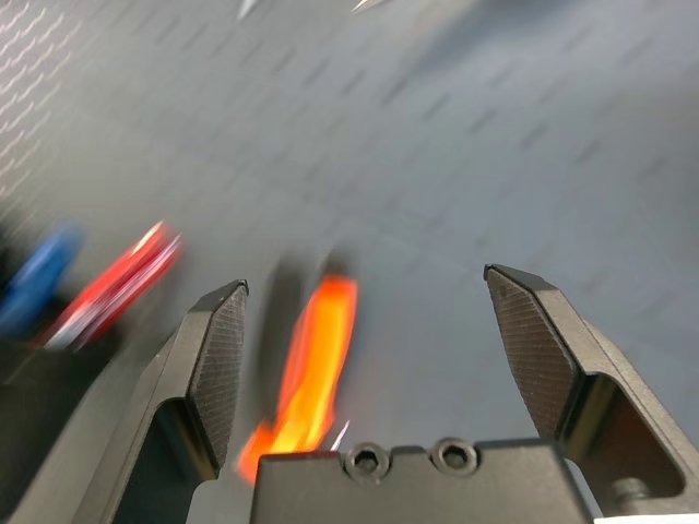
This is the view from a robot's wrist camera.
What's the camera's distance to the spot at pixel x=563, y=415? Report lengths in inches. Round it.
3 inches
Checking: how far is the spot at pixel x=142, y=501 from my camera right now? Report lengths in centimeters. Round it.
7 centimeters
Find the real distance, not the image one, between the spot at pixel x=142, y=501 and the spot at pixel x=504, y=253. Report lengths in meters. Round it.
0.19 meters
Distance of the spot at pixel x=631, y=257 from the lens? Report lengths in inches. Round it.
8 inches
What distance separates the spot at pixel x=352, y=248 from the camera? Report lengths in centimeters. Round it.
25 centimeters
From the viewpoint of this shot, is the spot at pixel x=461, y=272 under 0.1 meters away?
nope
